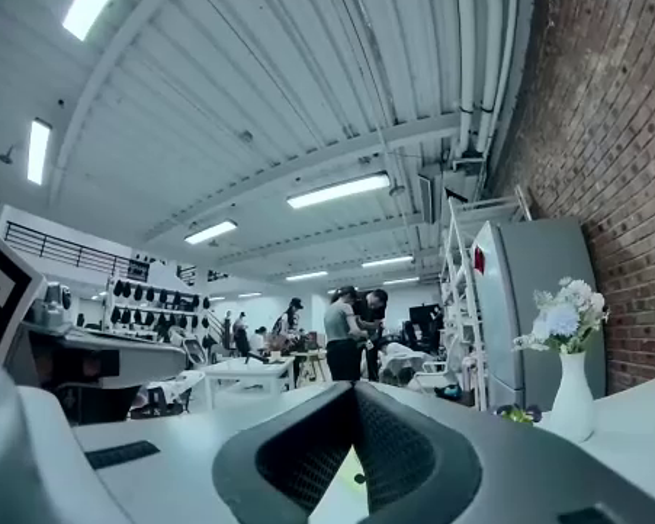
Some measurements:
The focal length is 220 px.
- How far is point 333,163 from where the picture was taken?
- 7 ft
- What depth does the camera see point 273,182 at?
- 8 ft
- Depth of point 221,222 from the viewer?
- 10 ft
